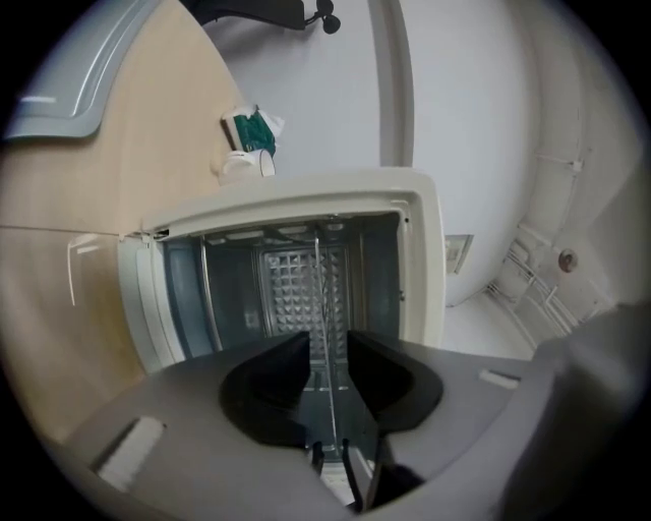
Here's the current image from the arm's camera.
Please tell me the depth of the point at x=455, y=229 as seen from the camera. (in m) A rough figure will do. 1.00 m
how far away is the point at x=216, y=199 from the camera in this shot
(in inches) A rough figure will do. 3 in
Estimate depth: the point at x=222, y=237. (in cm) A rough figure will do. 12 cm
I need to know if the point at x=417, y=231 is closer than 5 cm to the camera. No
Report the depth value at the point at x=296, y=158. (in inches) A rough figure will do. 33 in
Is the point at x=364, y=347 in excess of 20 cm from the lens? No
